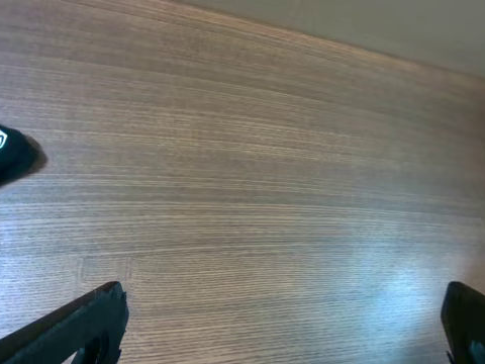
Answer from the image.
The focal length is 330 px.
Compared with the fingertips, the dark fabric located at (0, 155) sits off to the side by 22 cm left.
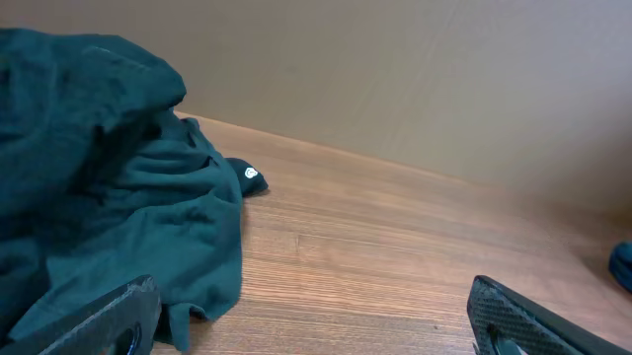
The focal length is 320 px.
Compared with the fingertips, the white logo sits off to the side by 9 cm left.
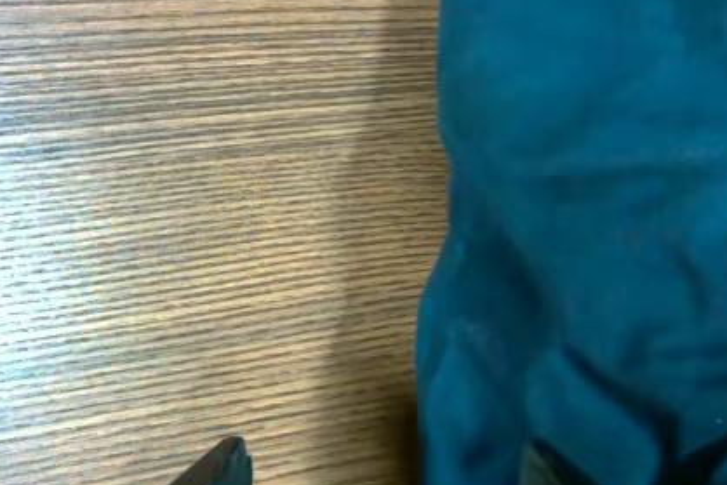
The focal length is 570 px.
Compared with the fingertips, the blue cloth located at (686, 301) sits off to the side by 9 cm right.
